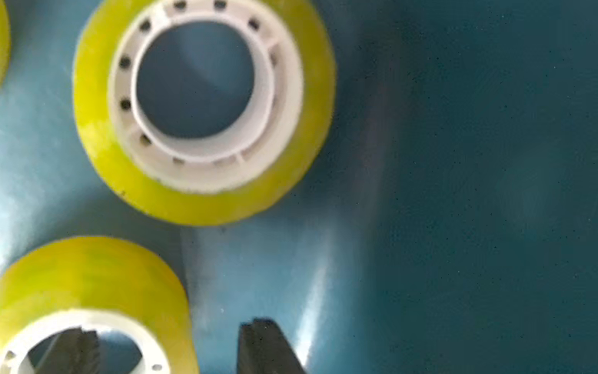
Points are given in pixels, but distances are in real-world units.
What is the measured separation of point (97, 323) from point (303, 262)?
49mm

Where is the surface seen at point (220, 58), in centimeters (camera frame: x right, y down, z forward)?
(-1.6, -2.5, 10.6)

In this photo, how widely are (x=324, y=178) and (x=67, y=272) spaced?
58mm

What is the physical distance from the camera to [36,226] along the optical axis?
107mm

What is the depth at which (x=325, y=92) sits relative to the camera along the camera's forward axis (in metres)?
0.103

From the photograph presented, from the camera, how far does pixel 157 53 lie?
0.330 feet

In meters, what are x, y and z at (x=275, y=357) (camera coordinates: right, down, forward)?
(-0.005, 0.024, 0.090)

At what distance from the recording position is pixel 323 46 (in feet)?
0.329

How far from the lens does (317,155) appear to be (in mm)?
119

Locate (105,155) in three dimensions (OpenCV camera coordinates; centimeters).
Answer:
(-3.6, -0.5, 9.2)

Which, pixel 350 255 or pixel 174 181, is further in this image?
pixel 350 255

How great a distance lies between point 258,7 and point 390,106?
3.7 cm

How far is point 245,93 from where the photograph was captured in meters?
0.110

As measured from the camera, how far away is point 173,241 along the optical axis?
0.117 m

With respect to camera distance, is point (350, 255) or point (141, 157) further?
point (350, 255)

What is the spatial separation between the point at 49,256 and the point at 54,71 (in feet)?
0.117

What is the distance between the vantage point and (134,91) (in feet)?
0.303

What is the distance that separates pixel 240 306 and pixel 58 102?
2.40 inches

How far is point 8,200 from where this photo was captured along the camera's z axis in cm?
10.3

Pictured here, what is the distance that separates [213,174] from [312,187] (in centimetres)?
2.8
